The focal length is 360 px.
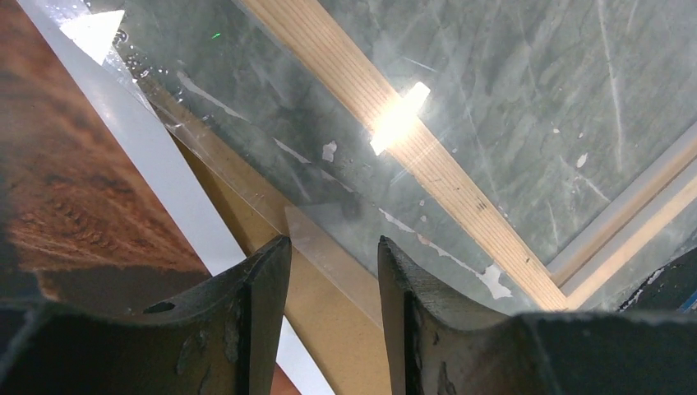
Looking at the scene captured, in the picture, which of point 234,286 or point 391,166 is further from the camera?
point 391,166

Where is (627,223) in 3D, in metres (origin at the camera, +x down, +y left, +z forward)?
(0.014, -0.163, 0.205)

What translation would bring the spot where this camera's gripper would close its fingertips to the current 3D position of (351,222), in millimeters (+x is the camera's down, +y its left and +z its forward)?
(-7, -8, 17)

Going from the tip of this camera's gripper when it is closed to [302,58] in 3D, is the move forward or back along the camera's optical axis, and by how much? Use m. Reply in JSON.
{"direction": "back", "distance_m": 0.018}

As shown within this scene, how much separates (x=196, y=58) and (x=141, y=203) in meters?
0.056

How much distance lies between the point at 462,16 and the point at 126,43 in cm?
12.5

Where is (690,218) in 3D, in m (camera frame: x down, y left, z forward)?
(0.013, -0.235, 0.241)

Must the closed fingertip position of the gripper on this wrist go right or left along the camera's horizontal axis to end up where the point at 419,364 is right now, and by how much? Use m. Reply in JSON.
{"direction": "right", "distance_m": 0.021}

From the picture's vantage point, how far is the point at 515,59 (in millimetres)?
158

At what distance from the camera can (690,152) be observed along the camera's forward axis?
20.2 cm

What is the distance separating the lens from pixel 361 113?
0.481ft

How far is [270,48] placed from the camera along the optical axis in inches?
5.05

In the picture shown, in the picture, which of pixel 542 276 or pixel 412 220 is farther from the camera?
pixel 542 276

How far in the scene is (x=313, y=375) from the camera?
189 millimetres

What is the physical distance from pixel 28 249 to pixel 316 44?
0.421ft

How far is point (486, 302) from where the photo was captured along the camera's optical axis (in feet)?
0.704

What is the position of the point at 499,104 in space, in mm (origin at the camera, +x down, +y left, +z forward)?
(-44, -71, 164)

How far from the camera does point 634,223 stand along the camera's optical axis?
20.2 centimetres

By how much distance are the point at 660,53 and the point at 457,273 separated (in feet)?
0.502

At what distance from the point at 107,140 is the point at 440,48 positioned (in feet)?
0.426

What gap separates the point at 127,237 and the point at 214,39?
8.0 cm

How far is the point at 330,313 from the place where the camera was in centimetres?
17.9

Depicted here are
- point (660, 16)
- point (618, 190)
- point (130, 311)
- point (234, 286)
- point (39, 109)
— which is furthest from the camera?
point (618, 190)

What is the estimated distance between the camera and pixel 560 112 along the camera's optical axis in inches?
6.92

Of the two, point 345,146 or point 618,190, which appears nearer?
point 345,146

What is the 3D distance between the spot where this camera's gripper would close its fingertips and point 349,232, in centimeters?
2.0

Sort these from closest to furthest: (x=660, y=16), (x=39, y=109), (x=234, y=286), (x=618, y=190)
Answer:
(x=234, y=286) < (x=39, y=109) < (x=660, y=16) < (x=618, y=190)
